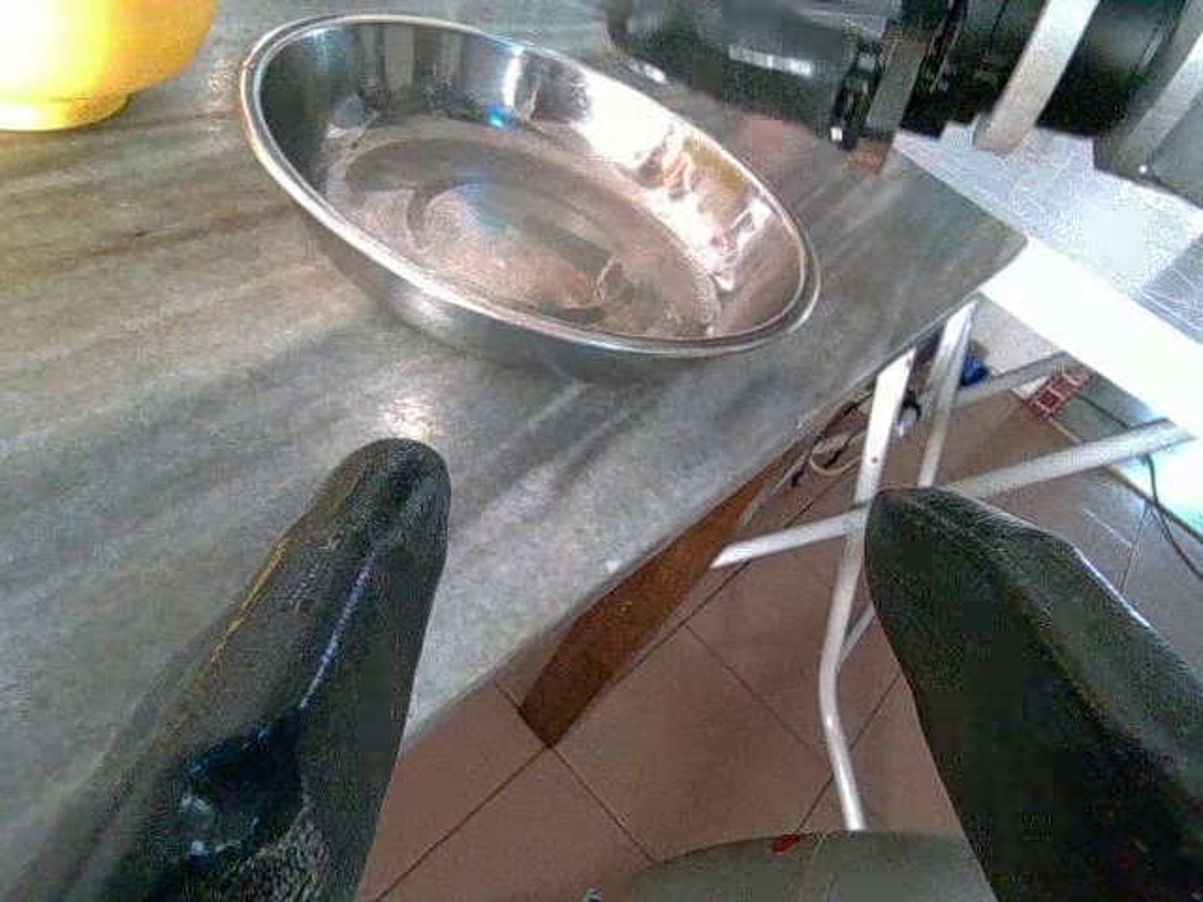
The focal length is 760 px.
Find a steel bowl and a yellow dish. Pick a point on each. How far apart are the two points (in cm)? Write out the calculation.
Steel bowl: at (536, 215), depth: about 23.0 cm
Yellow dish: at (78, 57), depth: about 16.5 cm
Difference across the image: about 9.5 cm
Depth difference = 23.0 - 16.5 = 6.5 cm
Distance = sqrt(difference across the image^2 + depth difference^2) = sqrt(9.5^2 + 6.5^2) = 11.5 cm
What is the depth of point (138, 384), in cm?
14.4
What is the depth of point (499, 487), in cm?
16.0
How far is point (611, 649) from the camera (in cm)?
68.1
